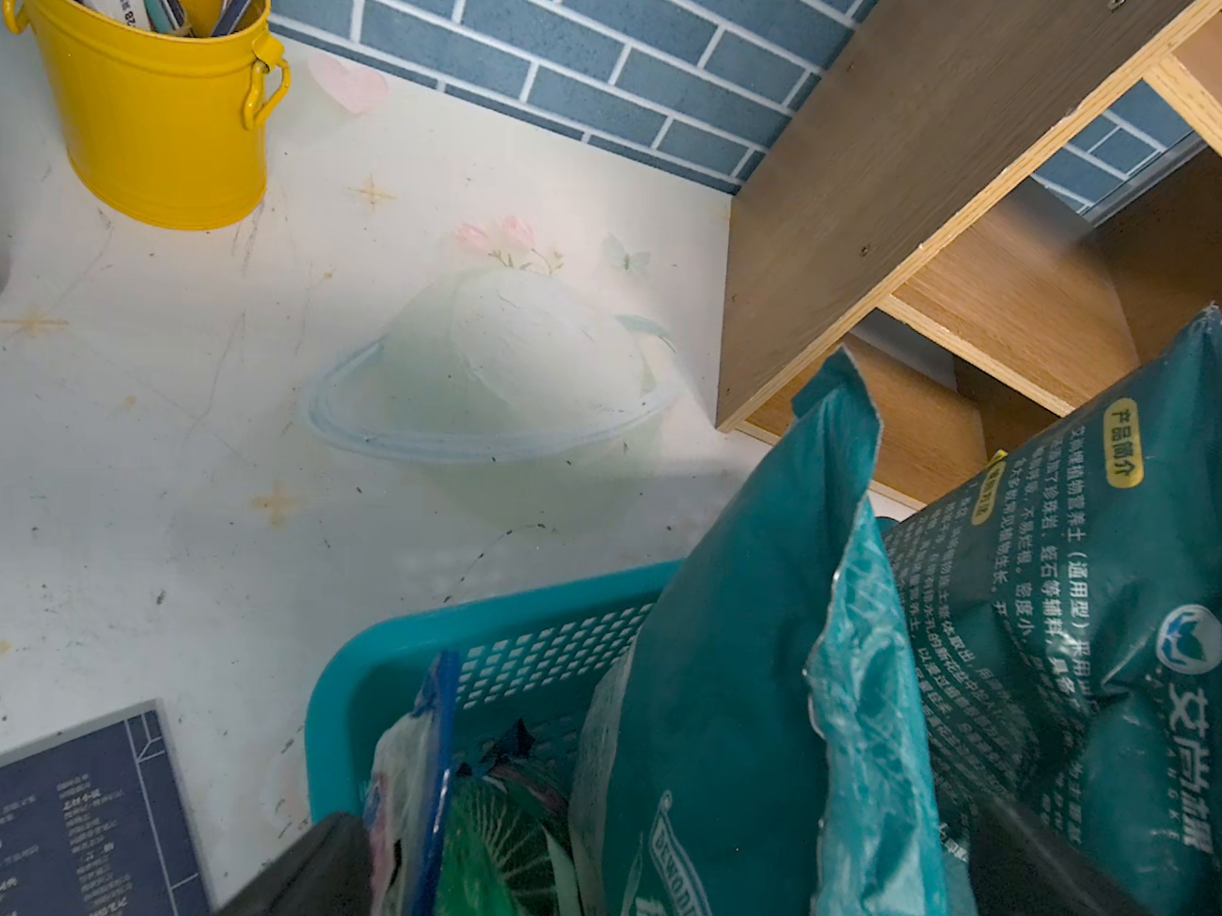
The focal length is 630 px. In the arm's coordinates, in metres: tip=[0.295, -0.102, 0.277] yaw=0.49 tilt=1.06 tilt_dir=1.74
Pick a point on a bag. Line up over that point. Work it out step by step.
Bag: at (1117, 580)
Spot straight below the gripper: (391, 828)
Error right in the image ~ 0.138 m
Error up in the image ~ 0.055 m
Image right, in the arm's axes = (cos(yaw), sin(yaw)) = (cos(0.49), sin(0.49)) = (0.882, 0.471)
Image up, in the arm's axes = (-sin(yaw), cos(yaw)) = (-0.471, 0.882)
Move = error right * image right + error up * image up = 0.138 * (0.882, 0.471) + 0.055 * (-0.471, 0.882) = (0.096, 0.114) m
New position = tip + move = (0.295, -0.102) + (0.096, 0.114) = (0.391, 0.012) m
Distance to move = sqrt(0.096**2 + 0.114**2) = 0.149 m
Lined up before the move (within 0.02 m)? 0.149 >= 0.02, so no
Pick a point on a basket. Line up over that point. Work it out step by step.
Basket: at (539, 643)
Spot straight below the gripper: (391, 828)
Error right in the image ~ 0.039 m
Error up in the image ~ 0.069 m
Image right, in the arm's axes = (cos(yaw), sin(yaw)) = (cos(0.49), sin(0.49)) = (0.882, 0.471)
Image up, in the arm's axes = (-sin(yaw), cos(yaw)) = (-0.471, 0.882)
Move = error right * image right + error up * image up = 0.039 * (0.882, 0.471) + 0.069 * (-0.471, 0.882) = (0.002, 0.079) m
New position = tip + move = (0.295, -0.102) + (0.002, 0.079) = (0.297, -0.023) m
Distance to move = sqrt(0.002**2 + 0.079**2) = 0.079 m
Lined up before the move (within 0.02 m)? 0.079 >= 0.02, so no
